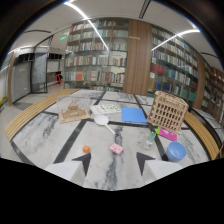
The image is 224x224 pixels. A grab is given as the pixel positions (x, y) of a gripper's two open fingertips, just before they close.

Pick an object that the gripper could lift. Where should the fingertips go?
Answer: [[145, 139], [153, 142]]

